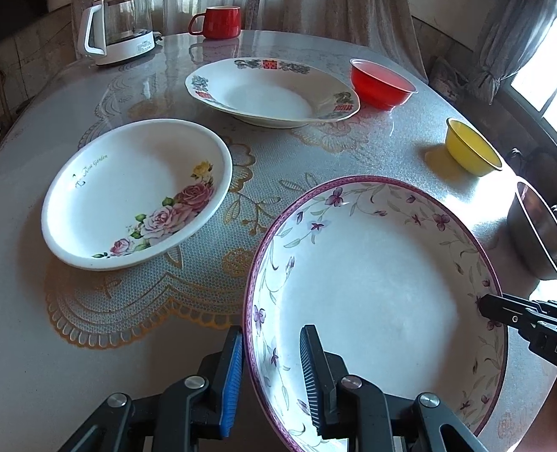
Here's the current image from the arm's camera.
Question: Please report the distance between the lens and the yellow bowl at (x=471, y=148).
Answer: 27.5 centimeters

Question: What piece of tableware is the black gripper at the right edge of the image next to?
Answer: The gripper is next to a large white plate with a purple rim and a floral vine pattern.

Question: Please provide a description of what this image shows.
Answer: The image shows black robotic grippers at a table set with floral-patterned white dishes, small red and yellow bowls, a metallic bowl, a red mug and a clear container with a white handle, with curtains in the background.

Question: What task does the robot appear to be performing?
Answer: Handling a large plate.

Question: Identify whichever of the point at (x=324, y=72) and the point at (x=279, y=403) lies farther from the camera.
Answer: the point at (x=324, y=72)

